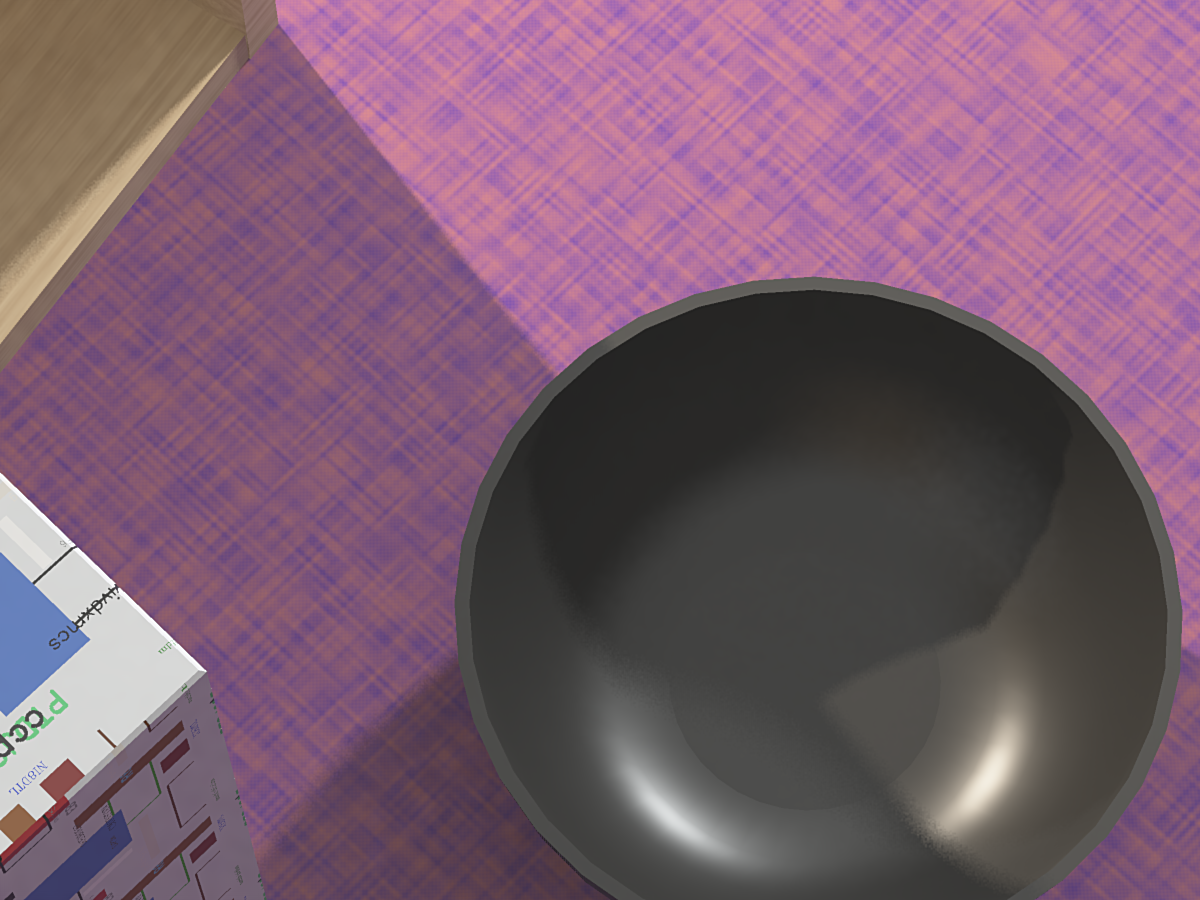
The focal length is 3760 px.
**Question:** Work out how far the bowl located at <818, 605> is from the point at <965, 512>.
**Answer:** The Euclidean distance from the bowl located at <818, 605> to the point at <965, 512> measures 0.037 metres.

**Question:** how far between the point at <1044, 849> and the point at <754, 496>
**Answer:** The actual distance between the point at <1044, 849> and the point at <754, 496> is close to 0.104 metres.

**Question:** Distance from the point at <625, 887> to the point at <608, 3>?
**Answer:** The vector from the point at <608, 3> to the point at <625, 887> has a length of 0.228 metres.

